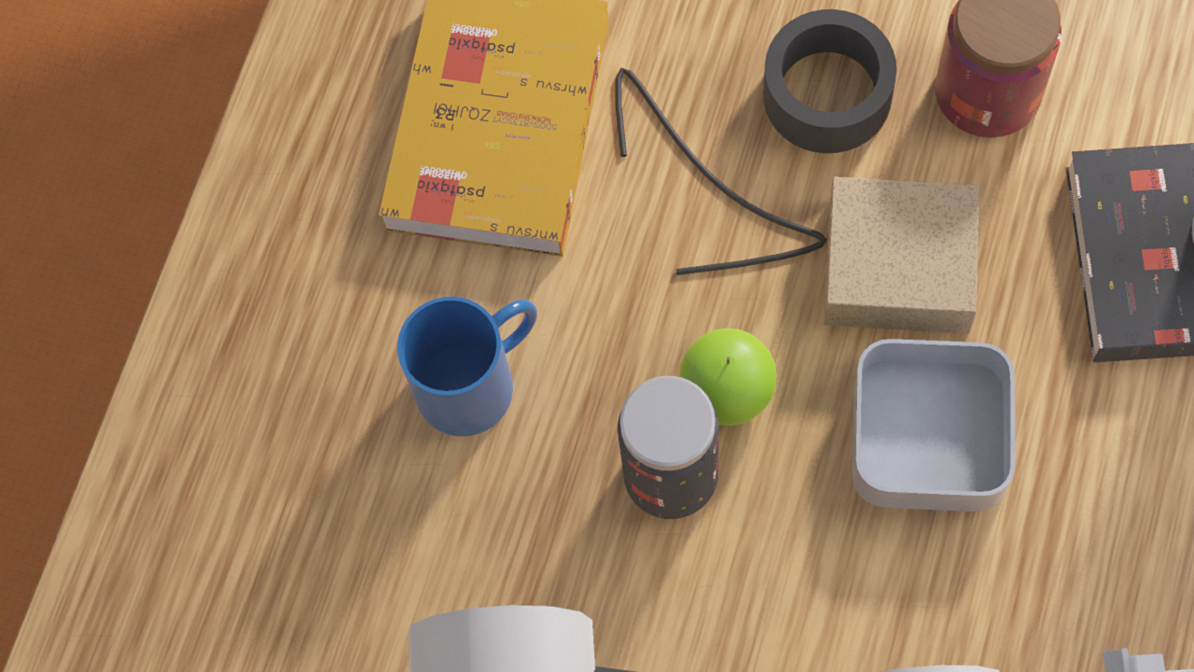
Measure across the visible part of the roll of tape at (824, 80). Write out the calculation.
Physical size ≈ 10.1 cm
Edges: (764, 73), (894, 89)
Apparent size = √((894 − 764)² + (89 − 73)²) = 131 px
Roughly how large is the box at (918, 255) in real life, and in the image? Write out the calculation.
Physical size ≈ 11.1 cm
Edges: (828, 251), (977, 259)
Apparent size = √((977 − 828)² + (259 − 251)²) = 149 px
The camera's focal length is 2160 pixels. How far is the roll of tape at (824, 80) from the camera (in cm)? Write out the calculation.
Depth = focal length × physical size ÷ apparent size = 2160 × 10.1 ÷ 131 = 166.5 cm
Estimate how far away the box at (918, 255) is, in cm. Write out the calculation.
Depth = focal length × physical size ÷ apparent size = 2160 × 11.1 ÷ 149 = 160.9 cm
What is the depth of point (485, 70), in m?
1.71
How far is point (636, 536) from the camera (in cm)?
160.8
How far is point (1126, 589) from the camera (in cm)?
157.7
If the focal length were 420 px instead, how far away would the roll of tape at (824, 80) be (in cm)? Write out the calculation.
Depth = focal length × physical size ÷ apparent size = 420 × 10.1 ÷ 131 = 32.4 cm
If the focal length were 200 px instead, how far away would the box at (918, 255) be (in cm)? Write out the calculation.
Depth = focal length × physical size ÷ apparent size = 200 × 11.1 ÷ 149 = 14.9 cm
